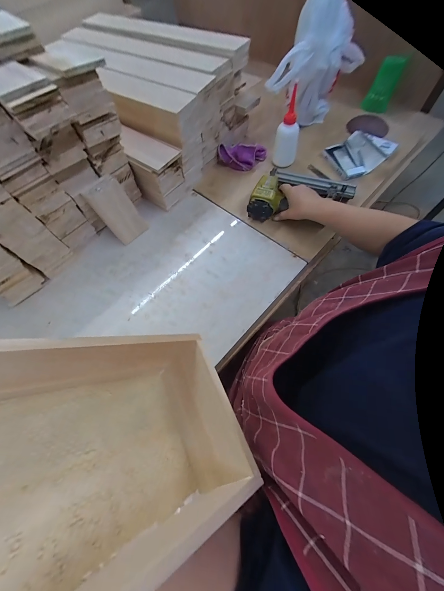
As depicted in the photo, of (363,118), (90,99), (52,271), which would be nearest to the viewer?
(90,99)

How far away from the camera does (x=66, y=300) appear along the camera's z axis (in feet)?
1.62

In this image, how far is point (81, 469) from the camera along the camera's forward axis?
0.17 m

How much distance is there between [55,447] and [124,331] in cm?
29.4

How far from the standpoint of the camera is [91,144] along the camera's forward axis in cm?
42.4

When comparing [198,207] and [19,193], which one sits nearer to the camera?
[19,193]

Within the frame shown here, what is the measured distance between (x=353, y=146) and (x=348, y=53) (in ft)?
0.71

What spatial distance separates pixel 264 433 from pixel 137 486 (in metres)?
0.12

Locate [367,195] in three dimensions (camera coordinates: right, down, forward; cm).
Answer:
(36.9, -25.5, 56.8)

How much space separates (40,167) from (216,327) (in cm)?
43.8

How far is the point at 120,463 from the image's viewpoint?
0.19 m

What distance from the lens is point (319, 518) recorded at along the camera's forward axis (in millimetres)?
141

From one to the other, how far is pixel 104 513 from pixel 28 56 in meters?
0.66

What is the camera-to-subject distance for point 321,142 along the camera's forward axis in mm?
747

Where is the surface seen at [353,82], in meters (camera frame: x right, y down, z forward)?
(0.391, -0.630, 0.663)

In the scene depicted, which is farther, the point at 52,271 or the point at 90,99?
the point at 52,271

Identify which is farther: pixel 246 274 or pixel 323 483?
pixel 246 274

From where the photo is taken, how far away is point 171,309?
477 mm

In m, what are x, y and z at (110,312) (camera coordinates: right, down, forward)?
(-0.236, 0.037, 0.472)

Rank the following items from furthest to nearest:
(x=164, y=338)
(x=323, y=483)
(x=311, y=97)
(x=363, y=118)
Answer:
(x=363, y=118) → (x=311, y=97) → (x=164, y=338) → (x=323, y=483)

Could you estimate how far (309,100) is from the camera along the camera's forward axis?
2.059 feet

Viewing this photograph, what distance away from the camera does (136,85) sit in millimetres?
511

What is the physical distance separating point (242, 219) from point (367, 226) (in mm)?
270
